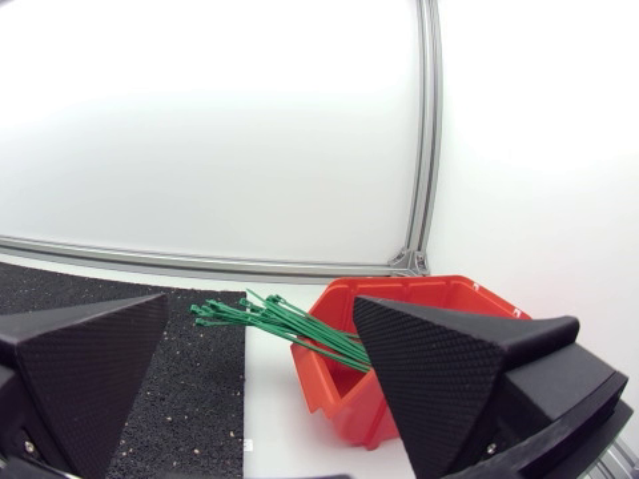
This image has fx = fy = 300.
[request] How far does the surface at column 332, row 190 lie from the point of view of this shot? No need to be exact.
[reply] 63 cm.
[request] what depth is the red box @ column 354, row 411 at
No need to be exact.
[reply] 21 cm.
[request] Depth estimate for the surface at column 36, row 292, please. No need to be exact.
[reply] 34 cm.
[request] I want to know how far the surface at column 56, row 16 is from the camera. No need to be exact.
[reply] 36 cm.
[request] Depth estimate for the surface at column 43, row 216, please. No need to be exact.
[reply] 50 cm.
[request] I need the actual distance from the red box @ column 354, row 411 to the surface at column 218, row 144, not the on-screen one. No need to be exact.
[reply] 53 cm.
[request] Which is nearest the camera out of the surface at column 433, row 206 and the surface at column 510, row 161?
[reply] The surface at column 510, row 161.
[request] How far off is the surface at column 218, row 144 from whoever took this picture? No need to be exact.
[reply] 56 cm.
